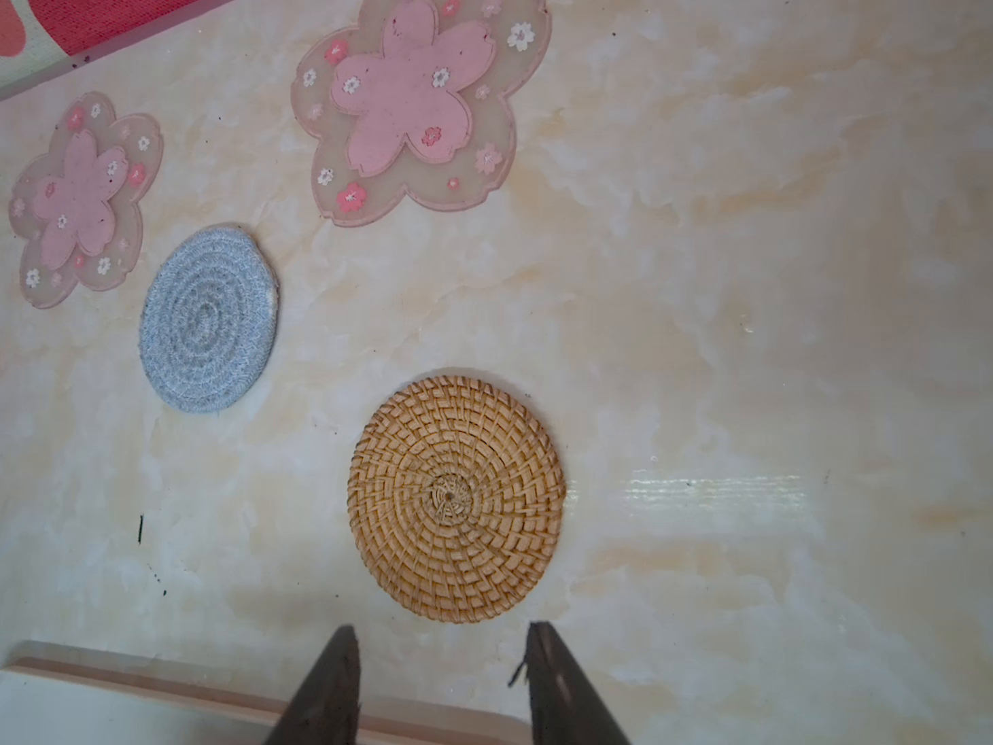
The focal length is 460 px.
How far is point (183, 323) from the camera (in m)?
0.282
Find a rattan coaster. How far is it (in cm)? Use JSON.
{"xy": [455, 471], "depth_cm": 21.8}
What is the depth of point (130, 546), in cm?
28.3
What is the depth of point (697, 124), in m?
0.207
